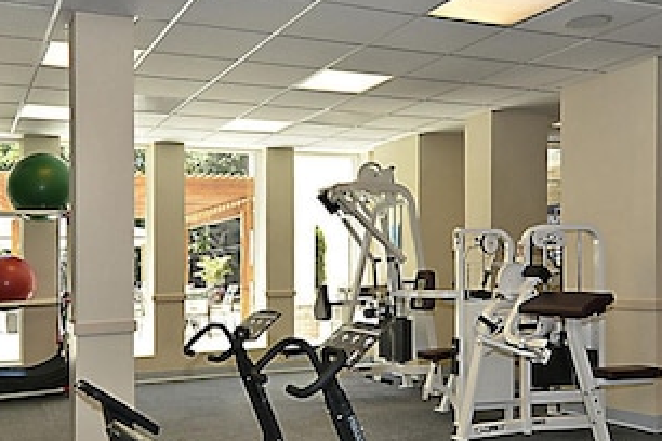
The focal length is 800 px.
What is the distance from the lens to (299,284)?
10.5 m

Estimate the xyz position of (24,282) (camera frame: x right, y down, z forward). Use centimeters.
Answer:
(-281, 57, 721)

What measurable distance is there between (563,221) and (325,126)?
9.71 ft

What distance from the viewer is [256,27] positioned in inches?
201

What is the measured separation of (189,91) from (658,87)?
12.3 feet

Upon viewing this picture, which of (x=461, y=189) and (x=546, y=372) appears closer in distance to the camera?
(x=546, y=372)

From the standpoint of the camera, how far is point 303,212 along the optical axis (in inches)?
417

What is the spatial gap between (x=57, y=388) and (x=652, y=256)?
528 cm

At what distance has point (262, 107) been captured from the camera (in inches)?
298

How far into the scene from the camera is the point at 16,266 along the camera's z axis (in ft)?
23.5

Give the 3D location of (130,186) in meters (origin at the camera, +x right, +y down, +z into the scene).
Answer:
(-1.19, -0.20, 4.69)

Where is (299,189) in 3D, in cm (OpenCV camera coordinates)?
(-43, -41, 1073)

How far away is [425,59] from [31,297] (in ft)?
14.9

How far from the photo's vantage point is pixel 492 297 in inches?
255

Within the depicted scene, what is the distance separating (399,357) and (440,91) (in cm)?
240

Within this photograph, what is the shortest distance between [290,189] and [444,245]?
200 cm

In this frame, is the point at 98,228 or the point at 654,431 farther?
the point at 654,431

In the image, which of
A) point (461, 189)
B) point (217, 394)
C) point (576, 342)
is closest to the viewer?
point (576, 342)

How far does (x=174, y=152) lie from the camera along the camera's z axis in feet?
30.6

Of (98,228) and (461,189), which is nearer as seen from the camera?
(98,228)

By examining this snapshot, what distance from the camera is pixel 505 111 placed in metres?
8.10

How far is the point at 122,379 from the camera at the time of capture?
4.61m

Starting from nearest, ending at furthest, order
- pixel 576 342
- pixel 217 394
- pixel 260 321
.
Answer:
pixel 260 321, pixel 576 342, pixel 217 394
